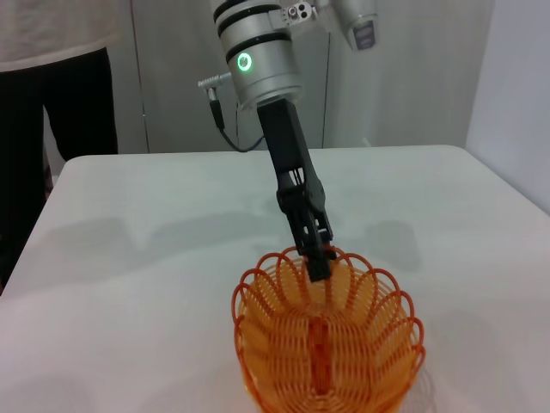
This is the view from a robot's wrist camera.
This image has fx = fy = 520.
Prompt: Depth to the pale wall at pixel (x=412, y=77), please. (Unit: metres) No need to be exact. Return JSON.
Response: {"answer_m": 1.06}

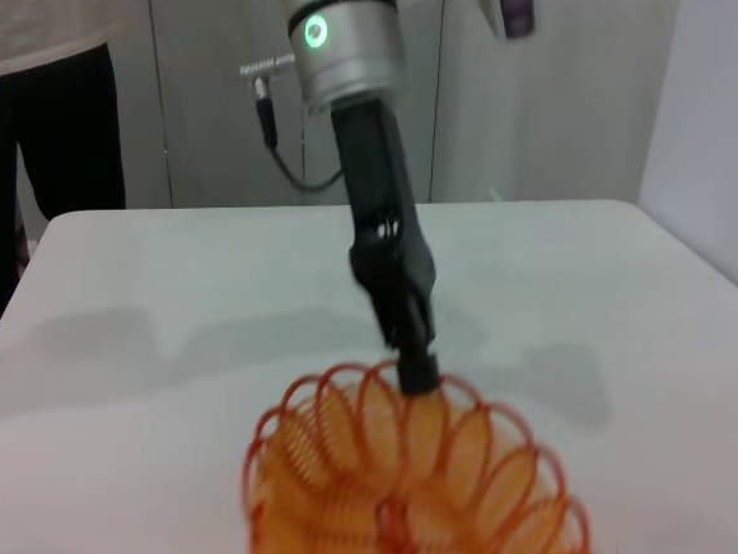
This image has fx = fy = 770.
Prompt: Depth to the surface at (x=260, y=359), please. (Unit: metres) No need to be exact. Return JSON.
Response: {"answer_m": 0.55}

